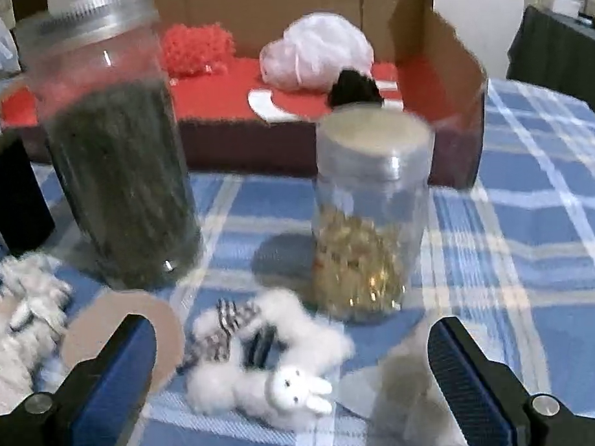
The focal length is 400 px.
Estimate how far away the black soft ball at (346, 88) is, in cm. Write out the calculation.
Physical size: about 3.9 cm
Edges: (329, 90), (377, 86)
Size in pixels = sqrt((377 - 329)^2 + (90 - 86)^2) = 48 px
Depth = focal length * physical size / size in pixels = 400 * 3.9 / 48 = 32.5 cm
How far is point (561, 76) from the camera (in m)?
0.807
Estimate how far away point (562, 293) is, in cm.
15.7
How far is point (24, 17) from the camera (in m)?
1.206
